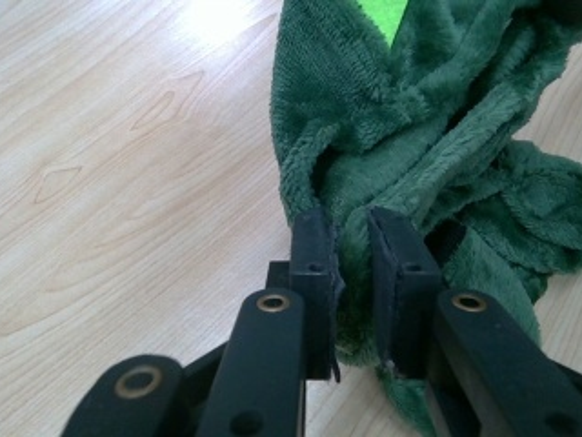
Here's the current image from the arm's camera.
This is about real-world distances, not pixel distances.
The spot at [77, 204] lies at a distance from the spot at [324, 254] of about 19.6 centimeters.
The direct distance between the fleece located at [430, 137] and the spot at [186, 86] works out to 20.1 centimeters.
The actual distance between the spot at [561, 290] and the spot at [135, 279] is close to 21.5 centimeters.
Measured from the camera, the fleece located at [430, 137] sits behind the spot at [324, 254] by 2.2 centimeters.
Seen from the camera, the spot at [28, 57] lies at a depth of 28.2 centimeters.
